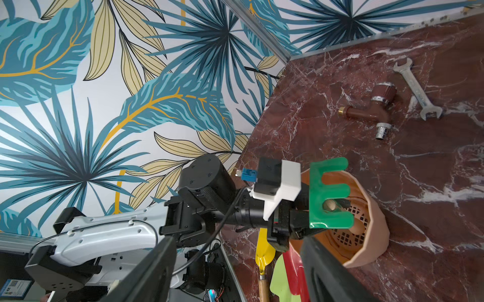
(1) Should a planner that only sees the right half of the picture be able to grasp the brown tap fitting?
Solution: yes
(2) To blur out the brown tap fitting for privacy, which half of the image can stay sharp, left or right?
Solution: left
